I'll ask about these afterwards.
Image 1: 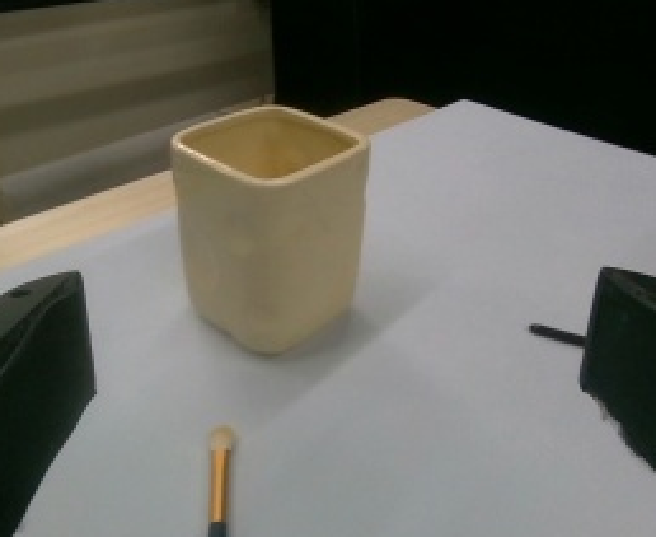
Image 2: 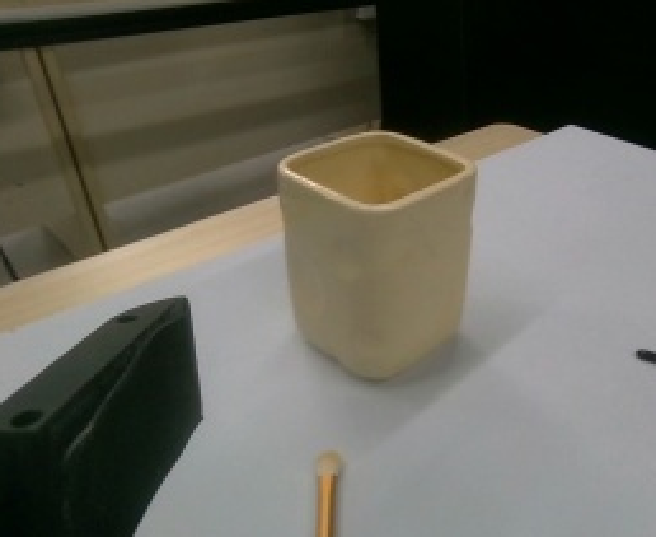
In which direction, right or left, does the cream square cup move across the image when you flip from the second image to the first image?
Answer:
left
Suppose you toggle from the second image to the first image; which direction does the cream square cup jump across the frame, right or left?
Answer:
left
